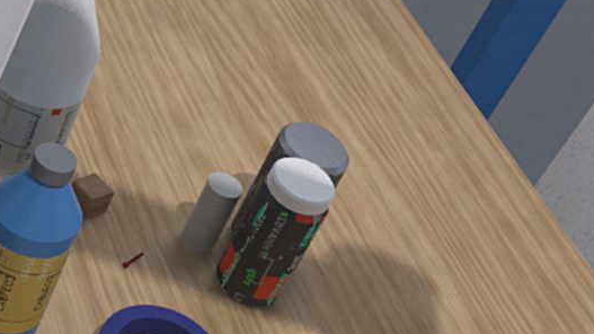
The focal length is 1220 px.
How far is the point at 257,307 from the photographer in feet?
3.435

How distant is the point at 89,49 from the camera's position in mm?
877

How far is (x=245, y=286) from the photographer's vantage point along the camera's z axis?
3.360 ft

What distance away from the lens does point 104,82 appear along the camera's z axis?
119.8 cm

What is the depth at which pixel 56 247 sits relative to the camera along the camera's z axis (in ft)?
2.776

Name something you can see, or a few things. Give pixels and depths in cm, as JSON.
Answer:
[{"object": "cylinder", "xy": [211, 212], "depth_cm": 104.0}, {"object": "jar", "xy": [275, 231], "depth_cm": 98.7}, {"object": "bottle", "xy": [19, 251], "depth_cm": 83.9}]

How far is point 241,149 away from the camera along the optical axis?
120.9 cm

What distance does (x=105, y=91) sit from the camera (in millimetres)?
1188
